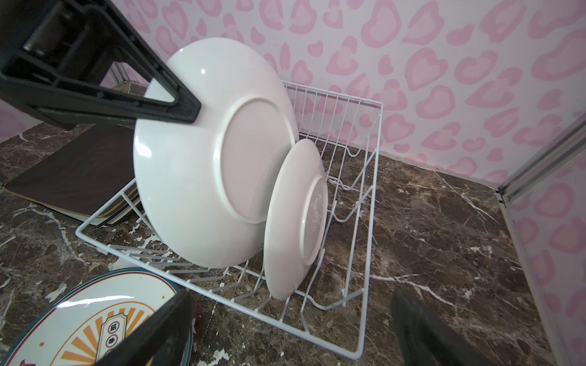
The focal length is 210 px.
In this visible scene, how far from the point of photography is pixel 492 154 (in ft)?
1.55

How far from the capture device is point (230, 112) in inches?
6.12

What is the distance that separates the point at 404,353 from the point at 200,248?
0.461 feet

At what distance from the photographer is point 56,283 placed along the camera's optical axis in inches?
11.95

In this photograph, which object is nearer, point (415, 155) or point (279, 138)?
point (279, 138)

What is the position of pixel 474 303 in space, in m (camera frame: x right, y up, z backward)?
(0.289, -0.177, -0.322)

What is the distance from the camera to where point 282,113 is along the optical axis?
20.8 cm

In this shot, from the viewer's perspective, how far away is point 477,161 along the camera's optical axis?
1.630 ft

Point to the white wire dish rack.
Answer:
[371,177]

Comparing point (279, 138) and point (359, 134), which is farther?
point (359, 134)

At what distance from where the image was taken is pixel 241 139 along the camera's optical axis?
0.17 meters

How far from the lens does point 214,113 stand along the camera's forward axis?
14.8 centimetres

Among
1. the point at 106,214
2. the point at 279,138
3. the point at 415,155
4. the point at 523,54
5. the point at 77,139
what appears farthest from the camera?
the point at 415,155

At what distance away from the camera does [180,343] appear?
0.09 m

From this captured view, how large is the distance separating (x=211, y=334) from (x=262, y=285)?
0.09m

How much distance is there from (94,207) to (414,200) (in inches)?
23.64

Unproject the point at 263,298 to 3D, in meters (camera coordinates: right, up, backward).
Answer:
(-0.041, -0.162, -0.308)

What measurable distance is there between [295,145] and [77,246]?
40.7 centimetres

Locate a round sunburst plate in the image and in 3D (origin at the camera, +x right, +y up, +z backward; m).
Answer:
(79, 316), at (-0.277, -0.163, -0.267)
